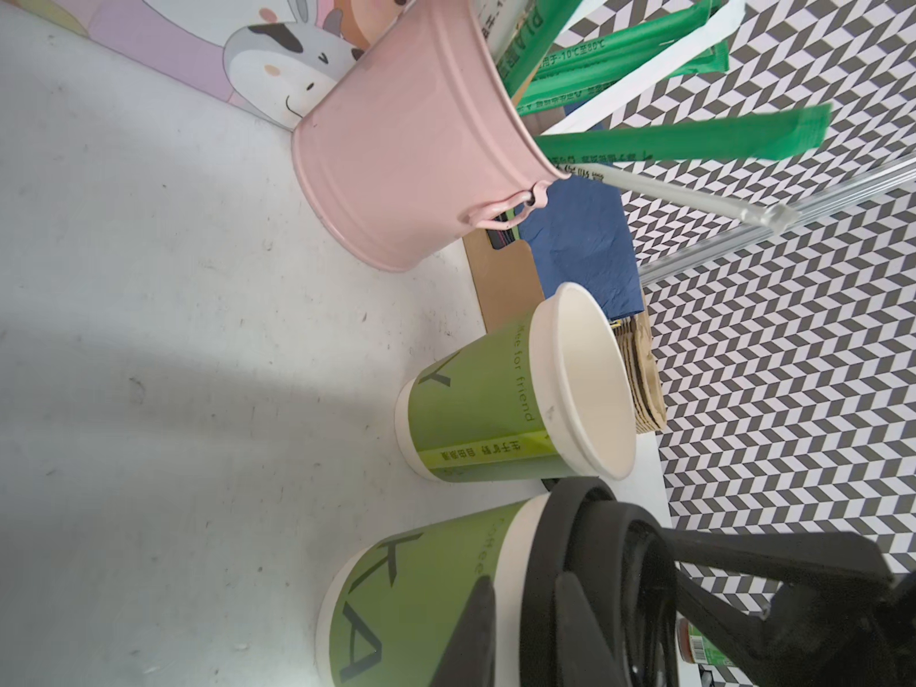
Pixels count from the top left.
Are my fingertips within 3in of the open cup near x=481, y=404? no
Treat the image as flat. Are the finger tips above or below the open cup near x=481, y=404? below
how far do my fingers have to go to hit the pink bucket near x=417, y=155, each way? 1.6in left, 3.6in up and 5.5in forward
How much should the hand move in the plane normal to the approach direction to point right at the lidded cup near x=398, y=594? 1.6in left and 1.7in down
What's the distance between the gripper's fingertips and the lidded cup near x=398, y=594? 2.6in
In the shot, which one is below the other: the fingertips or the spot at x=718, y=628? the spot at x=718, y=628
